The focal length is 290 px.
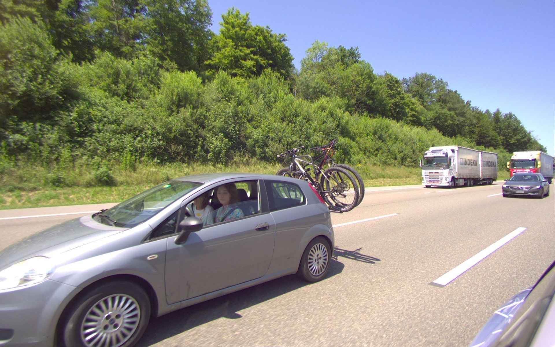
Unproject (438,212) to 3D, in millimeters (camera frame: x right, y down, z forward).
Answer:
(5928, 1481, 10343)

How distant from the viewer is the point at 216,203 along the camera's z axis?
4554 millimetres

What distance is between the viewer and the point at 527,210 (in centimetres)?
1087

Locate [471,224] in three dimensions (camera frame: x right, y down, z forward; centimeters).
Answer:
(549, 145, 798)

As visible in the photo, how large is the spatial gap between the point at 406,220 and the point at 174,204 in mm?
7377

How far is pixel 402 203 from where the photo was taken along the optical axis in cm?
1344

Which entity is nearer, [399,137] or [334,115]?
[334,115]

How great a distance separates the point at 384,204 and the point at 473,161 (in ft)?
80.6

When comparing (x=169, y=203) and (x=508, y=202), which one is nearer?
(x=169, y=203)

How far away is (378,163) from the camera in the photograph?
132 ft

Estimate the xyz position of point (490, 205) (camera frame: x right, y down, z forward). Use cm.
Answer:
(950, 148, 1257)

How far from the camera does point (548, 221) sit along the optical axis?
334 inches

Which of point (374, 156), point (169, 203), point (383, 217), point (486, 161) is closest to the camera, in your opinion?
point (169, 203)

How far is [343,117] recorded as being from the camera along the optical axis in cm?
4159

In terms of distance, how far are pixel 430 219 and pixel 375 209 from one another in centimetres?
253

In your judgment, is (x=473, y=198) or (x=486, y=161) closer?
(x=473, y=198)

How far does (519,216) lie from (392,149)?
37.3m

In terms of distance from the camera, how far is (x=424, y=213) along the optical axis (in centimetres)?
1015

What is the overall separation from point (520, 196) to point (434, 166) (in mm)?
10528

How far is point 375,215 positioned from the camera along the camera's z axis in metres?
9.70

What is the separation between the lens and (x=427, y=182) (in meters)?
28.1

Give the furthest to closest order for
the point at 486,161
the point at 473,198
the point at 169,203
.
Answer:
the point at 486,161 → the point at 473,198 → the point at 169,203

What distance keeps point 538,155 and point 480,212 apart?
32304mm
